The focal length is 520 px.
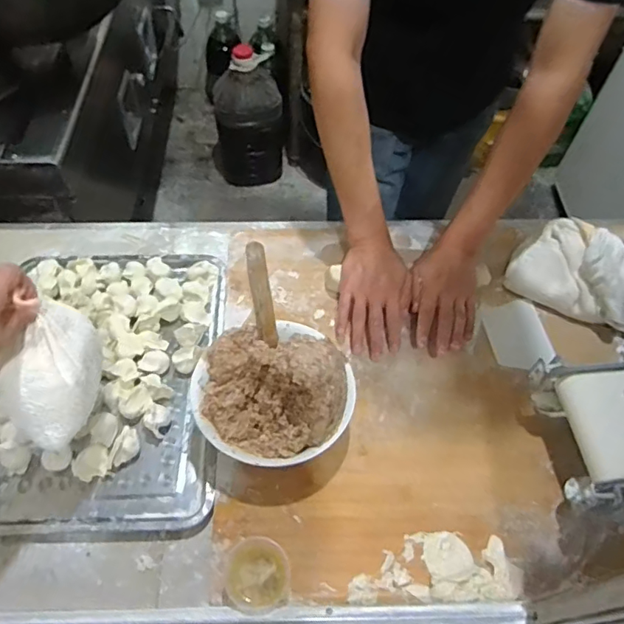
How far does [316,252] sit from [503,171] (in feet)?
0.96

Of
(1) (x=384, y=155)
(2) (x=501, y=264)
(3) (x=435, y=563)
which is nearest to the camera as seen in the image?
(3) (x=435, y=563)

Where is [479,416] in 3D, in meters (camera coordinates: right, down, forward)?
(0.218, 0.137, 0.674)

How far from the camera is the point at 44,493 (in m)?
0.61

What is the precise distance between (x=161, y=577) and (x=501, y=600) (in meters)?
0.38

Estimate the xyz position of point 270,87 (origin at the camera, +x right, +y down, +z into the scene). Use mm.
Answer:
(-145, -763, 1821)

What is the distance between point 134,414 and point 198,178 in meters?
1.63

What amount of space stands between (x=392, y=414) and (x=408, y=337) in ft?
0.41

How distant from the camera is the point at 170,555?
57.7 centimetres

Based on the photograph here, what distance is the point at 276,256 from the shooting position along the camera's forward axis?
32.37 inches

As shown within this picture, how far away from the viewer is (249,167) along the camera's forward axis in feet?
6.94

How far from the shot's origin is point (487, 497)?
0.62m

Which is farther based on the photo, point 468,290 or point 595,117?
point 595,117

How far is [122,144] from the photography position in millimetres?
1386

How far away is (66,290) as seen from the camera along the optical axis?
0.77 m

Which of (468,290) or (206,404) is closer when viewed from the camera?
(206,404)

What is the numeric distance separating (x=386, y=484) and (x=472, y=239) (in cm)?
36.0

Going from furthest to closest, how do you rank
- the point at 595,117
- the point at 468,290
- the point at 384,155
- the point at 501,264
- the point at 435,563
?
1. the point at 595,117
2. the point at 384,155
3. the point at 501,264
4. the point at 468,290
5. the point at 435,563

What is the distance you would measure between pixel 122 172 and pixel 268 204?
733 mm

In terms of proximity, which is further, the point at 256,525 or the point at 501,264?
the point at 501,264

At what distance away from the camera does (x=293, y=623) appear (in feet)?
1.62

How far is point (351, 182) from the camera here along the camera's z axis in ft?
2.37

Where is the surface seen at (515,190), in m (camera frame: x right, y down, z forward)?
(0.272, -0.161, 0.717)
